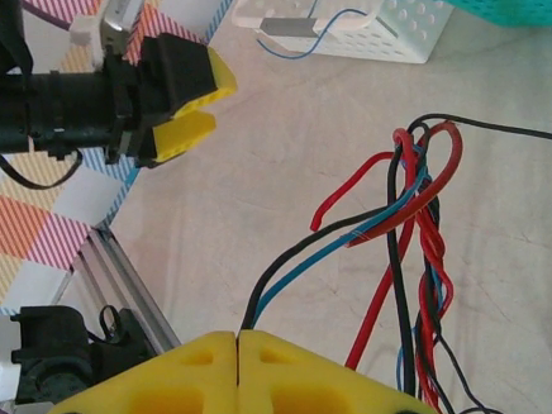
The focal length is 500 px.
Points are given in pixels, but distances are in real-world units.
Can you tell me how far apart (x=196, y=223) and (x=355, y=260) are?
235mm

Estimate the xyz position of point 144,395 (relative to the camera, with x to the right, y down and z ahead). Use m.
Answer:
(-0.019, 0.027, 0.072)

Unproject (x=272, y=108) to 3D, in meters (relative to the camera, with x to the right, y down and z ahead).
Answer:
(-0.004, -0.111, 0.551)

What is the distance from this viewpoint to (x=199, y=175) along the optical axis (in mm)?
615

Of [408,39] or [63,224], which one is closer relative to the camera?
[408,39]

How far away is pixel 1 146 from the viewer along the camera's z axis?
31.6 centimetres

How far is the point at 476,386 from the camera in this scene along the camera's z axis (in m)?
0.318

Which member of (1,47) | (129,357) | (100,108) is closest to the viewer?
(1,47)

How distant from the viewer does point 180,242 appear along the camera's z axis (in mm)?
596

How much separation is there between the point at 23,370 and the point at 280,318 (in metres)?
0.233

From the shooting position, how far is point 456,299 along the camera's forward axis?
0.343 metres

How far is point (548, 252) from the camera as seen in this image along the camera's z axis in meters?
0.313

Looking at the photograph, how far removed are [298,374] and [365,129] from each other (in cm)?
38.9

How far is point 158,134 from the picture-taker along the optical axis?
0.407m

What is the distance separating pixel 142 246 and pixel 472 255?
0.438 metres

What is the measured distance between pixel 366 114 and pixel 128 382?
0.407 m

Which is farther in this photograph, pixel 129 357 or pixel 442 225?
pixel 129 357

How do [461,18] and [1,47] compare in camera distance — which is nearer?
[1,47]

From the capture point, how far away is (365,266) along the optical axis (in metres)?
0.401

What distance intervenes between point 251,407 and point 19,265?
0.785 m

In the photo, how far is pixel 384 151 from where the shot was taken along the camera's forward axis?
0.425 meters

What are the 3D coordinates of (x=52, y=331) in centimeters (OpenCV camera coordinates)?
(-21.3, 11.8, 46.4)

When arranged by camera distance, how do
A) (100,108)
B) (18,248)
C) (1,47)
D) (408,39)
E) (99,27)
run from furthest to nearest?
(18,248) > (408,39) > (99,27) > (100,108) > (1,47)
